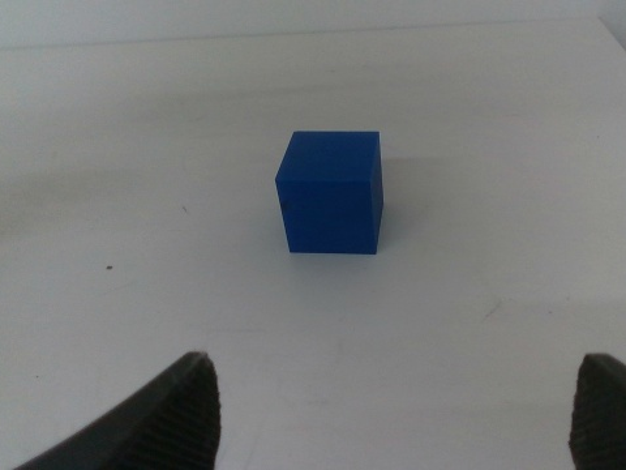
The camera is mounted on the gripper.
| forward fingertip travel left to the blue cube (cm) | 20 |
| the blue cube horizontal side vs hand | left |
